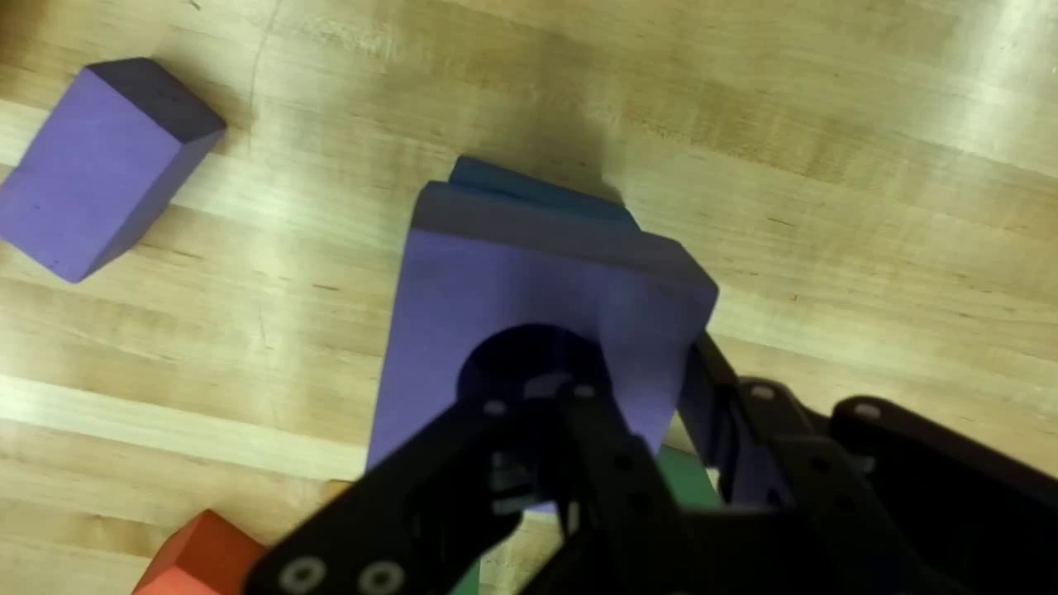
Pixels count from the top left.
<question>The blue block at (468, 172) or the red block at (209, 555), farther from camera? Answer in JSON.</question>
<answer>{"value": "red block"}</answer>
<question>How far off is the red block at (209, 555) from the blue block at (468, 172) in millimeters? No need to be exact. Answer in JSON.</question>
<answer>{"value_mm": 234}</answer>
